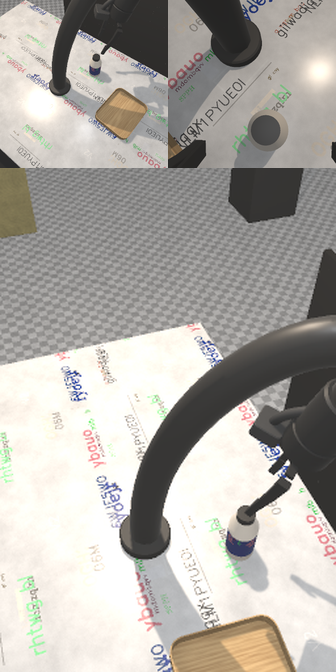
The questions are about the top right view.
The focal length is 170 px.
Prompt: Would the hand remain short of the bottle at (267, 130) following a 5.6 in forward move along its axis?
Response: no

